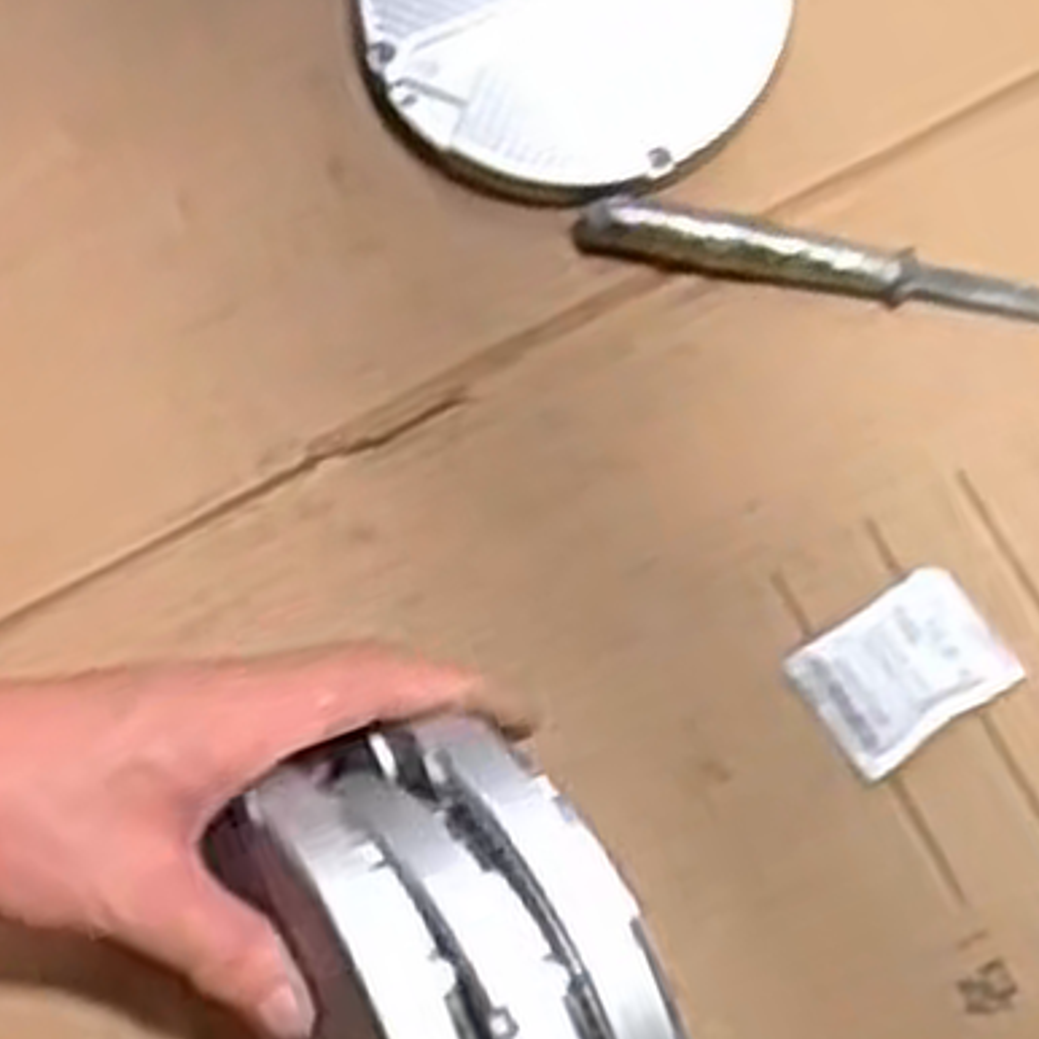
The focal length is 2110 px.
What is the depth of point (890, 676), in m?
0.633
